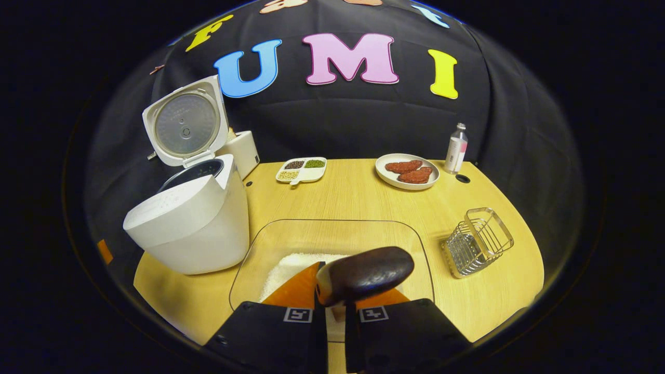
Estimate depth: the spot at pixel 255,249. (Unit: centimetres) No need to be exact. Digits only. 28
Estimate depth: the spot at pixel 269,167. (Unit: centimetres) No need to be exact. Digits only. 60
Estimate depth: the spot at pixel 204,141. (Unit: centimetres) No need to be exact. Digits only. 31
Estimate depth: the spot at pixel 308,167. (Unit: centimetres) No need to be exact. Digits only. 54
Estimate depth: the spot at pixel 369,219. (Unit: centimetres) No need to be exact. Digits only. 34
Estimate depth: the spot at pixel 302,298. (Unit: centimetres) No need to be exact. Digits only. 8
